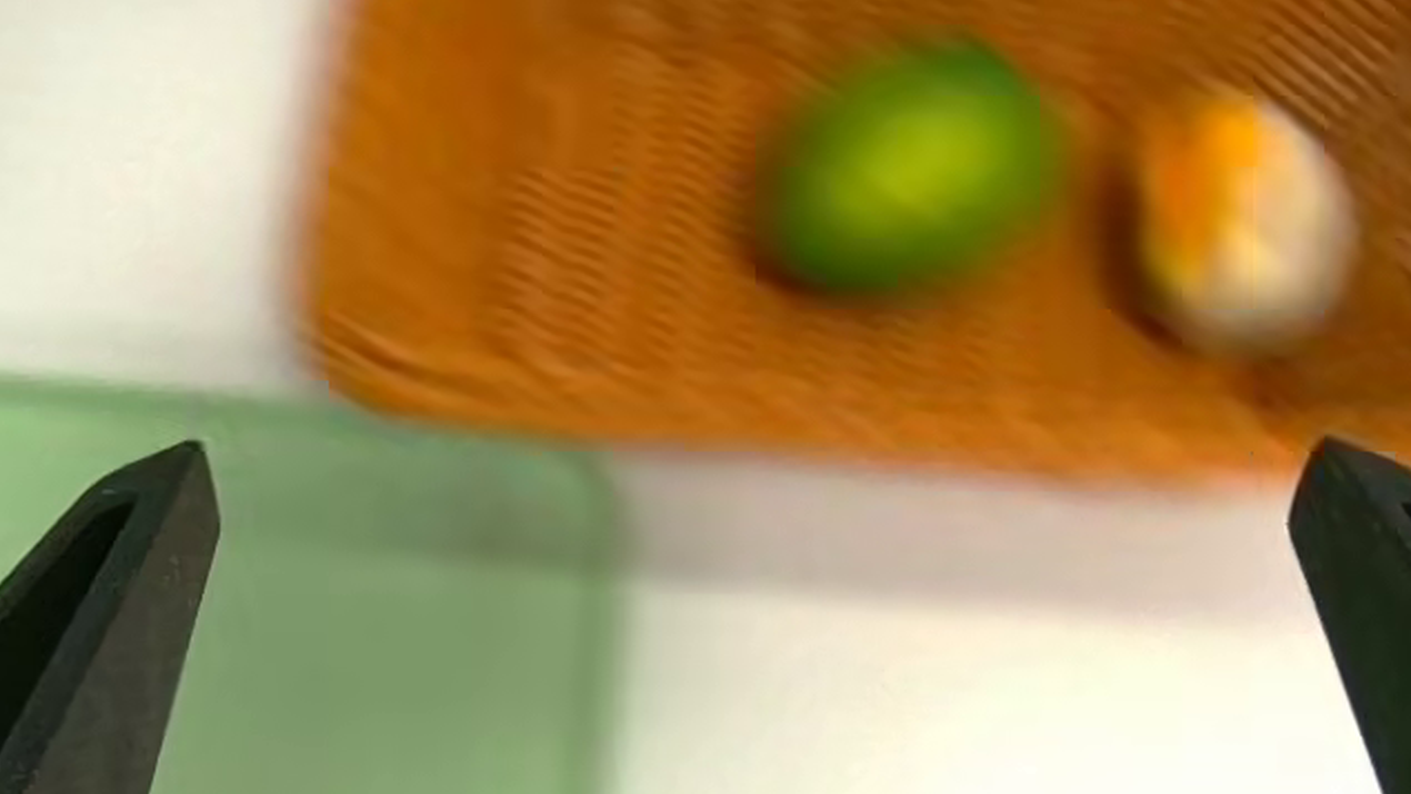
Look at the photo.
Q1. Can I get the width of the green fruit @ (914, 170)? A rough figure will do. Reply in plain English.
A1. A grasp on the green fruit @ (914, 170) requires a jaw opening of about 8 cm.

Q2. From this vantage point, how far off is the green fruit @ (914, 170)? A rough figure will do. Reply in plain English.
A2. The range from the camera to the green fruit @ (914, 170) is 37 cm.

